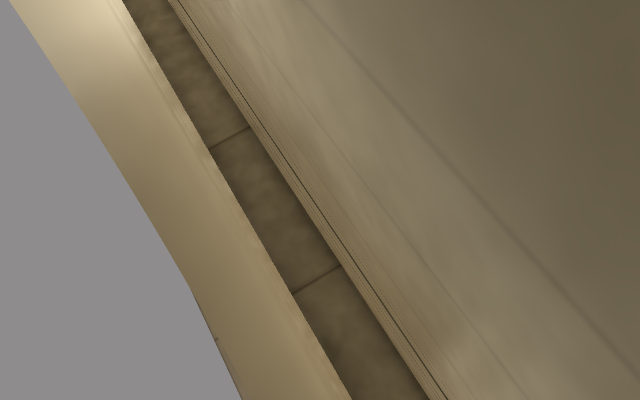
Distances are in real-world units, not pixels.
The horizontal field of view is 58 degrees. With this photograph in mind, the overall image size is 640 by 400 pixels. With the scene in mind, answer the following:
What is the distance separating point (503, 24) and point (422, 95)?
10.8cm

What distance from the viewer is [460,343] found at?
56.5 cm

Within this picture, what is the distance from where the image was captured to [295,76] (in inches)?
24.08

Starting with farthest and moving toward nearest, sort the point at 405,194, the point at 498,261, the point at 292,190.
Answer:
the point at 292,190 > the point at 405,194 > the point at 498,261

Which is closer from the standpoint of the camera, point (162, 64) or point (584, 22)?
point (584, 22)

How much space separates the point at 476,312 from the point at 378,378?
2.165 feet

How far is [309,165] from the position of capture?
2.833 ft

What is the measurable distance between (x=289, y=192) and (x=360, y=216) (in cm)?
62.8

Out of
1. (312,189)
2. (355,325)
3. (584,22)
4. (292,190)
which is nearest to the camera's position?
(584,22)

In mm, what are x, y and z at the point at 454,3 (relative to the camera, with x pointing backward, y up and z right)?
(-238, 81, 56)

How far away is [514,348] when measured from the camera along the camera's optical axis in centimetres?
41.3

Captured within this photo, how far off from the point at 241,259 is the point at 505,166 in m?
0.235

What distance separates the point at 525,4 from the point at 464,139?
110mm

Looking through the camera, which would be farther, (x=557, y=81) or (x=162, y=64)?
(x=162, y=64)

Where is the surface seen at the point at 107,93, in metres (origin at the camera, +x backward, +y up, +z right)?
(-0.028, 0.005, -0.010)

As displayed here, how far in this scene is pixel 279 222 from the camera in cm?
127.8

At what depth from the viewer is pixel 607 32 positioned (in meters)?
0.169

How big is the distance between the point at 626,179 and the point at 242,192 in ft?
3.856

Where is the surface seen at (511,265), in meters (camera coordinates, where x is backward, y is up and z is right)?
(-0.334, -0.038, 0.111)

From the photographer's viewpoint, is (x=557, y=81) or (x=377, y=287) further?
(x=377, y=287)

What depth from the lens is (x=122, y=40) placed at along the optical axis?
8.1 cm

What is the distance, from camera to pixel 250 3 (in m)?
0.625

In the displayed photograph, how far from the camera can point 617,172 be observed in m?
0.199
